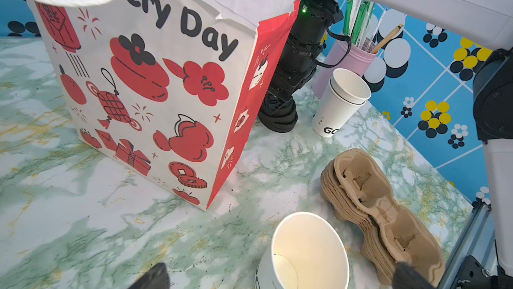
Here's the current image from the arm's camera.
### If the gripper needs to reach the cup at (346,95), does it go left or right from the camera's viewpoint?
right

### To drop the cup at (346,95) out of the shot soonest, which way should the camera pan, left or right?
left

